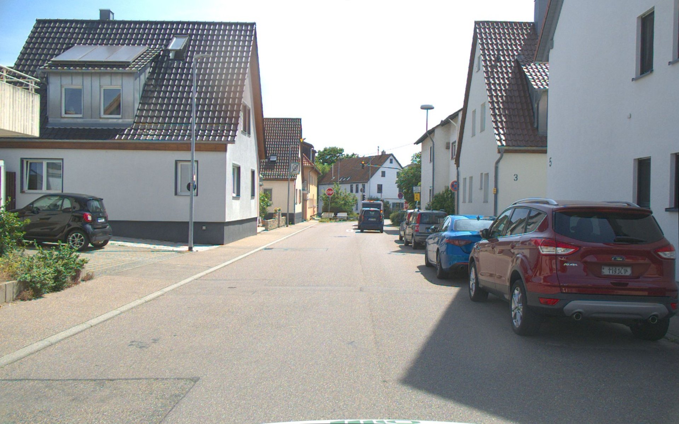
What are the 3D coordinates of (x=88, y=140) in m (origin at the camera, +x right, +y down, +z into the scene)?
(-10.14, -2.56, 22.54)

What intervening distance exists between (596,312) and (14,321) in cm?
730

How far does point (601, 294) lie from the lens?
643 centimetres

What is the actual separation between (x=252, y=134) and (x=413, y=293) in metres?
19.5

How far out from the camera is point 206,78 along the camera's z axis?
24.7 meters

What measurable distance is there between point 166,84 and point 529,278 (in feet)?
69.0

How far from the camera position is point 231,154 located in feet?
77.2

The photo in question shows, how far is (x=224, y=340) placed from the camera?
6720 millimetres

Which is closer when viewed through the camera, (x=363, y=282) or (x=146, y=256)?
(x=363, y=282)

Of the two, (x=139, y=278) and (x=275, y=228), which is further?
(x=275, y=228)

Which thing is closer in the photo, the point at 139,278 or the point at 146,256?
the point at 139,278

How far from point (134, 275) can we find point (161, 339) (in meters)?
6.06

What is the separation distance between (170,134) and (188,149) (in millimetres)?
996

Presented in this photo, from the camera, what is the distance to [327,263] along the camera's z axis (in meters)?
16.3

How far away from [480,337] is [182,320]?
4.07 m

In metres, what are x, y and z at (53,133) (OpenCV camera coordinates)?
(-11.46, -2.82, 22.43)

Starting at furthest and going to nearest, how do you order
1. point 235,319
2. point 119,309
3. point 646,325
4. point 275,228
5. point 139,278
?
point 275,228 → point 139,278 → point 119,309 → point 235,319 → point 646,325

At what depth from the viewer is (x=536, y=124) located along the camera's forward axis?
22148mm

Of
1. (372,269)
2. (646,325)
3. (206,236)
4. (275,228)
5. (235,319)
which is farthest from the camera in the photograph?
(275,228)

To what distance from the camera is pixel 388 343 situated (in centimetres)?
667

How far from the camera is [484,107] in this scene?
25175 millimetres

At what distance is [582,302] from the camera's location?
254 inches

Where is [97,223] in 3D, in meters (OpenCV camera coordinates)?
(-7.23, 0.41, 16.71)
